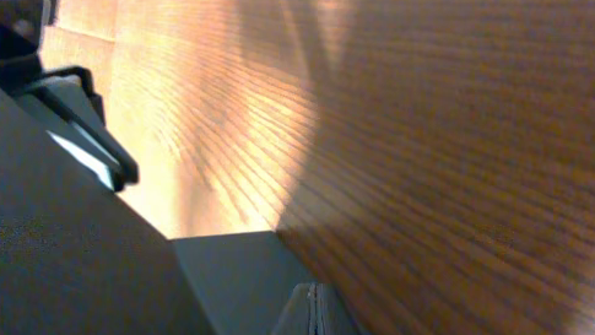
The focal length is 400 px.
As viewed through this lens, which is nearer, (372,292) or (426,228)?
(426,228)

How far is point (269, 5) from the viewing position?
0.315 meters

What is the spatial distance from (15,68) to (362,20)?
20.6cm

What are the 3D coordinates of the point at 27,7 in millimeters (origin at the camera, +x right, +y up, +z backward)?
(-142, 84, -215)

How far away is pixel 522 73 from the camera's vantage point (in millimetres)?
151

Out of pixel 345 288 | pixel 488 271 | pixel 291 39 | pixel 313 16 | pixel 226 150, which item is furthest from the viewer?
pixel 226 150

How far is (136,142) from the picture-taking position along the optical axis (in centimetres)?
67.0

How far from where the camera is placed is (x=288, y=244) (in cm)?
28.7

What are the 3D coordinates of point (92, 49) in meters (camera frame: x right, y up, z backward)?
(-0.423, 0.244, -0.839)

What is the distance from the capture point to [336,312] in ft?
0.260

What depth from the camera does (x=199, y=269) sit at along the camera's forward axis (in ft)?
0.785

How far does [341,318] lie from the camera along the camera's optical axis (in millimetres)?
78

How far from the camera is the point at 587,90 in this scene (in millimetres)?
133

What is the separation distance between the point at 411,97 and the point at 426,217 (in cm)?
6.0

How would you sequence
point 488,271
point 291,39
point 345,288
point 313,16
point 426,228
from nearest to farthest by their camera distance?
1. point 488,271
2. point 426,228
3. point 345,288
4. point 313,16
5. point 291,39

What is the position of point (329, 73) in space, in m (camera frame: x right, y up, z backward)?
(0.020, 0.060, -0.252)

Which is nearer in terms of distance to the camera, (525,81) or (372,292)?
(525,81)

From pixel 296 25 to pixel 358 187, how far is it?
0.427ft

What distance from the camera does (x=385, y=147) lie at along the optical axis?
0.690 ft

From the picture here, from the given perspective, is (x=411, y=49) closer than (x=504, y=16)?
No

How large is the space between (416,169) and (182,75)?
36.8 centimetres

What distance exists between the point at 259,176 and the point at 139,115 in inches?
16.47

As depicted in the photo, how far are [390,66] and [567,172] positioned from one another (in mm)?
101
